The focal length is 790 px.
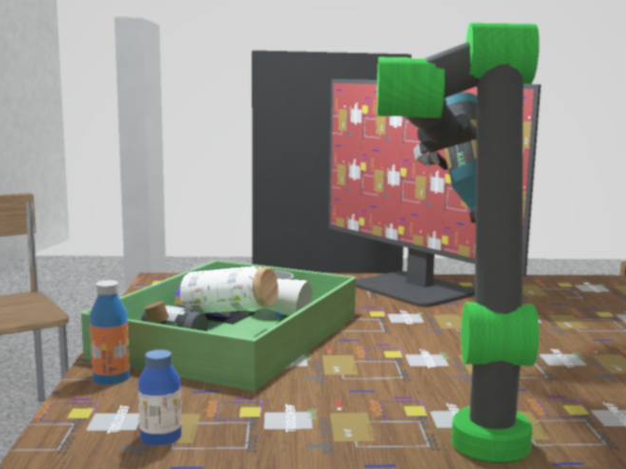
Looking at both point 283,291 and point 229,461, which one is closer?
point 229,461

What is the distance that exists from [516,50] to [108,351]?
68.2 cm

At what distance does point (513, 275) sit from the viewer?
2.968ft

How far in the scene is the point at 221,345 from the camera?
3.668 feet

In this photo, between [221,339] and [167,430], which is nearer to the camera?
[167,430]

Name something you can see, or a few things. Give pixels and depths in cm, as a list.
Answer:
- jar [229, 289]: 124.0 cm
- cylinder [157, 312]: 122.6 cm
- bottle [160, 400]: 93.2 cm

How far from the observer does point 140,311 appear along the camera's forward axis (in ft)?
4.409

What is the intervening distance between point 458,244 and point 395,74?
0.652 metres

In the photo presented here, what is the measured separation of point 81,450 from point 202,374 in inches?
9.66

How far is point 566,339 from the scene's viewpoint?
1348mm

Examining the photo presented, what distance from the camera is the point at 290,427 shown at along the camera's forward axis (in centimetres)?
99.4

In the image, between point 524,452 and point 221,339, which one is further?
point 221,339

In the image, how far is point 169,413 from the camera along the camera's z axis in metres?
0.940

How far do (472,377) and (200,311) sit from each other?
1.711 feet

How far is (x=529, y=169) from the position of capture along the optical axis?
1390 millimetres

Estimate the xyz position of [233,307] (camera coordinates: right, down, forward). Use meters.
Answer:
(-0.126, 0.116, 1.252)

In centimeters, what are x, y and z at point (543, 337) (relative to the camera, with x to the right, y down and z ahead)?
(40.2, 18.0, 135.6)

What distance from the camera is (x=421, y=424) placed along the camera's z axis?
1006 millimetres
